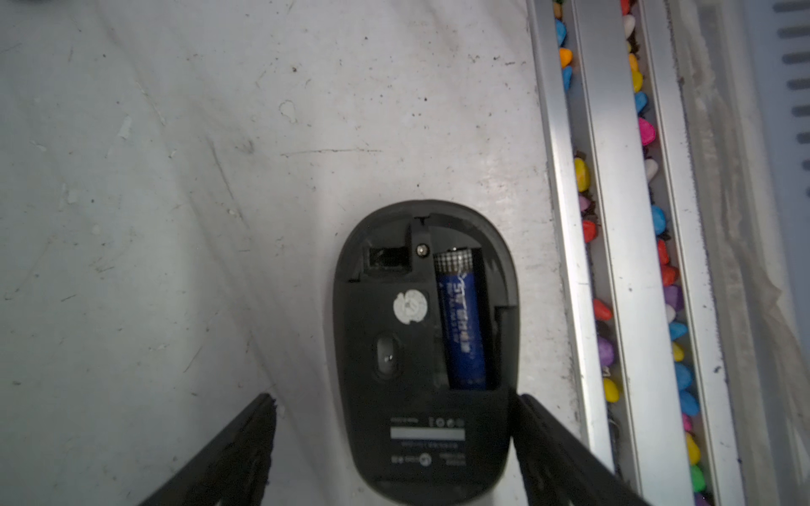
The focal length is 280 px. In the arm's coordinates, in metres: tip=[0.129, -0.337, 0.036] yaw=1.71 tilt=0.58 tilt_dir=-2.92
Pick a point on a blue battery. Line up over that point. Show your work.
Blue battery: at (454, 262)
Going straight down, the gripper lands at: (398, 410)
Gap right in the image ≈ 0.019 m
Gap up in the image ≈ 0.046 m
Image right, in the arm's axes = (cos(yaw), sin(yaw)) = (cos(1.71), sin(1.71)) = (-0.139, 0.990)
Image up, in the arm's axes = (-sin(yaw), cos(yaw)) = (-0.990, -0.139)
Move = gap right * image right + gap up * image up = 0.019 * (-0.139, 0.990) + 0.046 * (-0.990, -0.139) = (-0.048, 0.012) m
New position = tip + move = (0.129, -0.337) + (-0.048, 0.012) = (0.081, -0.325) m
Distance to move = sqrt((-0.048)^2 + 0.012^2) = 0.049 m
Already lined up (within 0.02 m)? 0.049 >= 0.02, so no
